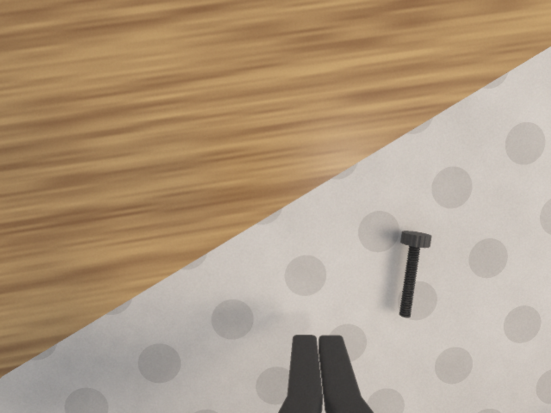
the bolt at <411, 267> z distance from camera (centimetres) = 13.8
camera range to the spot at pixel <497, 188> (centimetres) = 14.4
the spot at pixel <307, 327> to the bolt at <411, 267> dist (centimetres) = 5.3
